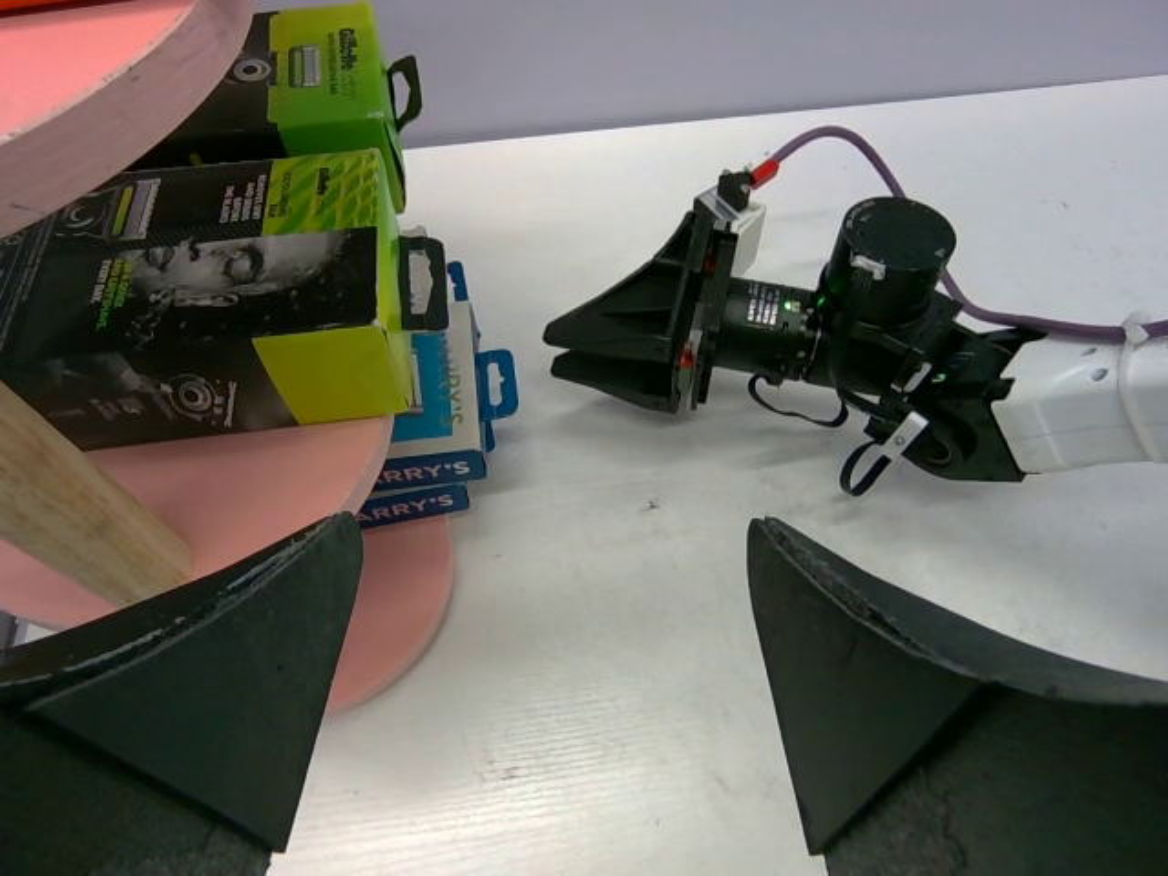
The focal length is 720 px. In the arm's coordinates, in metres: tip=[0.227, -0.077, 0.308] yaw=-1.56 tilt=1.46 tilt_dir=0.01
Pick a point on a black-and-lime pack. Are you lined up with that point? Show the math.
Black-and-lime pack: at (212, 300)
Where the gripper would land if lowered straight down: (568, 769)
Gap right in the image: about -0.125 m
Gap up in the image: about 0.110 m
Image right, in the arm's axes = (cos(yaw), sin(yaw)) = (cos(-1.56), sin(-1.56)) = (0.011, -1.000)
Image up, in the arm's axes = (-sin(yaw), cos(yaw)) = (1.000, 0.011)
Move = gap right * image right + gap up * image up = -0.125 * (0.011, -1.000) + 0.110 * (1.000, 0.011) = (0.109, 0.126) m
Goal = tip + move = (0.227, -0.077) + (0.109, 0.126) = (0.336, 0.049) m
Distance to move = sqrt(0.109^2 + 0.126^2) = 0.167 m
Lined up (within 0.02 m)? 0.167 >= 0.02, so no
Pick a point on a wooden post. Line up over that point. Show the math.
Wooden post: at (66, 515)
Where the gripper would land if lowered straight down: (568, 769)
Gap right in the image: about -0.136 m
Gap up in the image: about 0.021 m
Image right, in the arm's axes = (cos(yaw), sin(yaw)) = (cos(-1.56), sin(-1.56)) = (0.011, -1.000)
Image up, in the arm's axes = (-sin(yaw), cos(yaw)) = (1.000, 0.011)
Move = gap right * image right + gap up * image up = -0.136 * (0.011, -1.000) + 0.021 * (1.000, 0.011) = (0.020, 0.136) m
Goal = tip + move = (0.227, -0.077) + (0.020, 0.136) = (0.247, 0.059) m
Distance to move = sqrt(0.020^2 + 0.136^2) = 0.137 m
Lined up before moving (within 0.02 m)? 0.137 >= 0.02, so no
